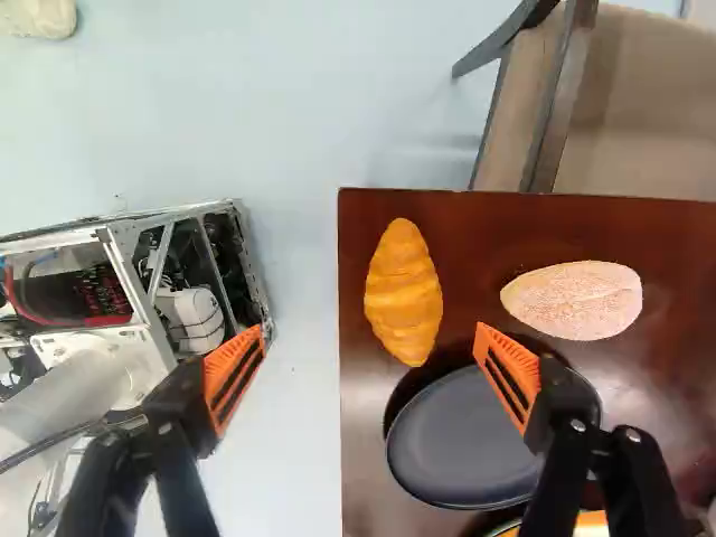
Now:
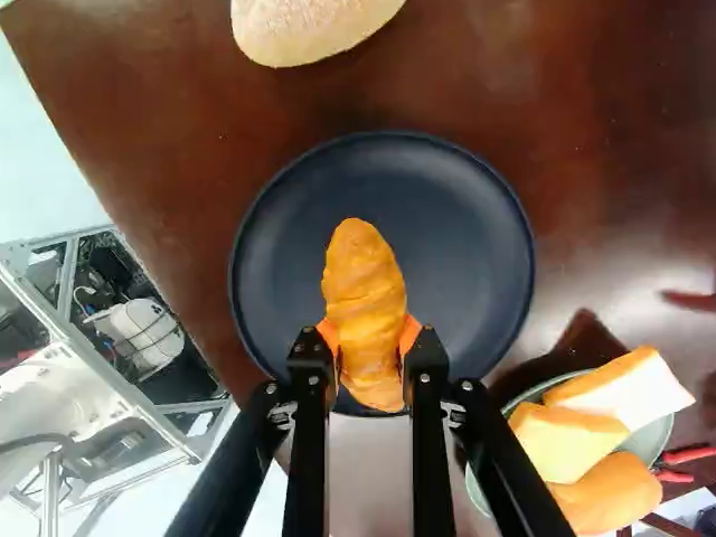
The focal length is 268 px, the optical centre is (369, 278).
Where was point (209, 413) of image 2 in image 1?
hidden
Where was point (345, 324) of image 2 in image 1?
moved
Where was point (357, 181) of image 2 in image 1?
hidden
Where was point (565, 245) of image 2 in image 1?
hidden
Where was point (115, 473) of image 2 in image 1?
hidden
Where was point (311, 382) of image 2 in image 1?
moved
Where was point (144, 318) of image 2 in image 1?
[205, 310]
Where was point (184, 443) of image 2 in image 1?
hidden
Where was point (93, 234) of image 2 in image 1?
[184, 218]
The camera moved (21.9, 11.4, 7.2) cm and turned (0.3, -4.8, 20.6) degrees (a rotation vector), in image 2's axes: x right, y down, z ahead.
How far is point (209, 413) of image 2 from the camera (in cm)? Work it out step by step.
Same point in image 1: hidden, so can't triangulate
Depth ≈ 67.1 cm
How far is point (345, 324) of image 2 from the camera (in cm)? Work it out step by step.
Same point in image 1: it moved, so can't triangulate
Depth ≈ 15.2 cm
